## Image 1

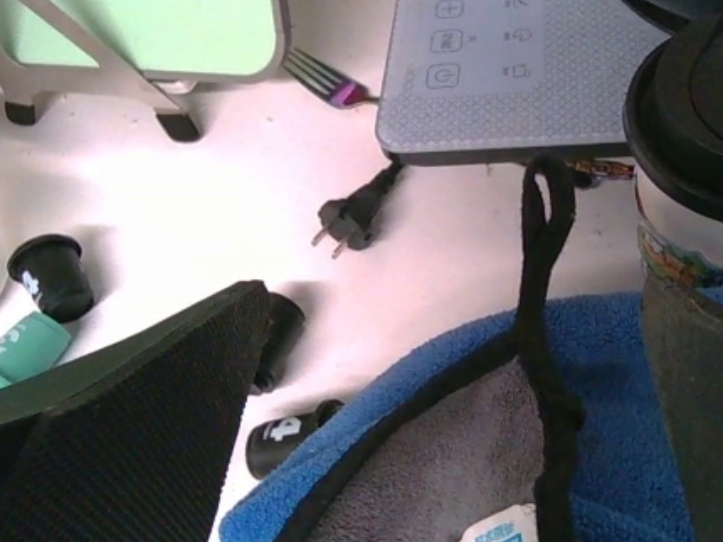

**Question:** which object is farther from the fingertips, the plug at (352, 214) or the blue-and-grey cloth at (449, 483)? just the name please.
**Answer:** The plug.

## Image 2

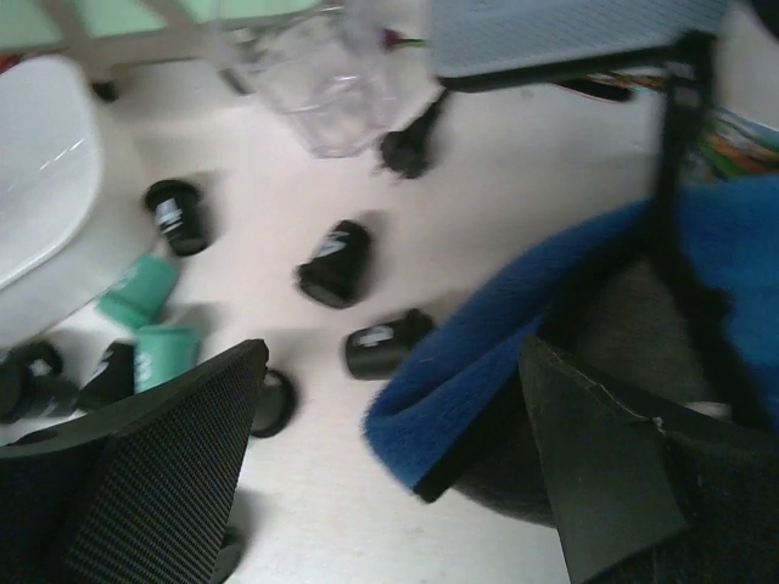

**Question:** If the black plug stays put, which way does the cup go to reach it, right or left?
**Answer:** Right.

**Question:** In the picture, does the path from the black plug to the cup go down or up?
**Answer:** Down.

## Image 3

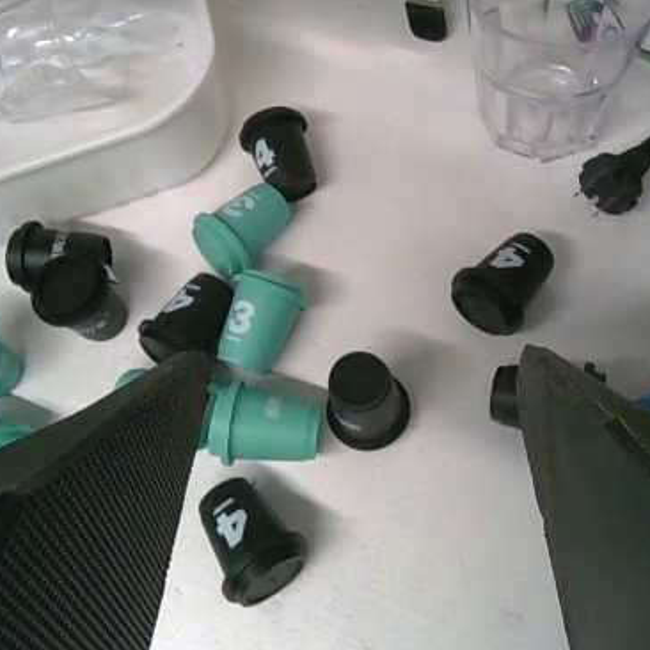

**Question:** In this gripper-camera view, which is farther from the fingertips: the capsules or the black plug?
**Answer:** The black plug.

